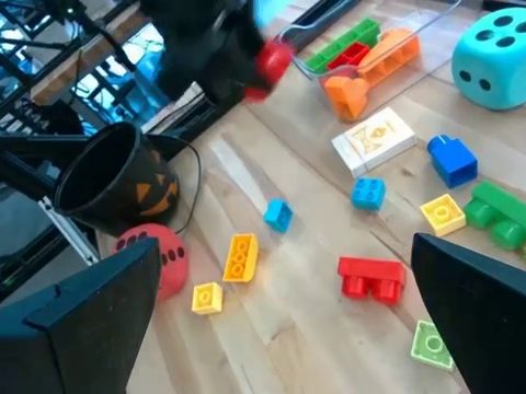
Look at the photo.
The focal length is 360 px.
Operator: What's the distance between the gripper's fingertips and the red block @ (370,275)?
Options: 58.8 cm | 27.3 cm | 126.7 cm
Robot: 27.3 cm
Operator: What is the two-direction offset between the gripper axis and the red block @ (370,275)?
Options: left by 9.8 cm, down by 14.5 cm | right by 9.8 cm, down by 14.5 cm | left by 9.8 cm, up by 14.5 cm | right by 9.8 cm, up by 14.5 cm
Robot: right by 9.8 cm, down by 14.5 cm
